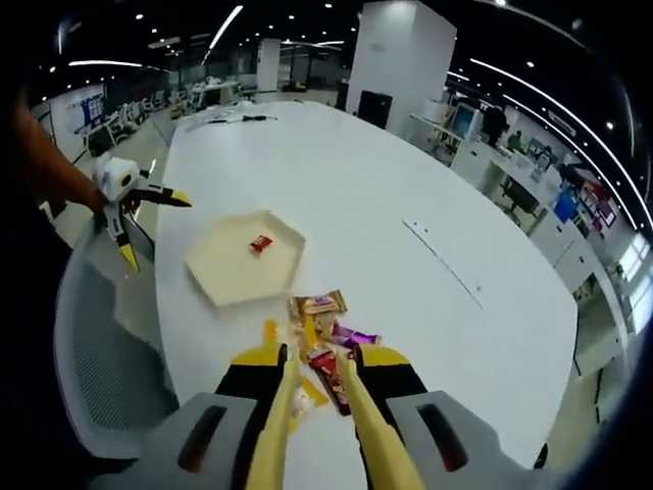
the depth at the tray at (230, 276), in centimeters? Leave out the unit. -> 35.3
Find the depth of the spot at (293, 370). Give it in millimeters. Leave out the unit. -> 83
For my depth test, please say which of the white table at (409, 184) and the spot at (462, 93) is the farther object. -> spot at (462, 93)
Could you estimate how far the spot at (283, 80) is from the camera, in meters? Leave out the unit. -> 4.641
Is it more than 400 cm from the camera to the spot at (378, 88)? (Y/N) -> N
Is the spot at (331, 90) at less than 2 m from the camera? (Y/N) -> N
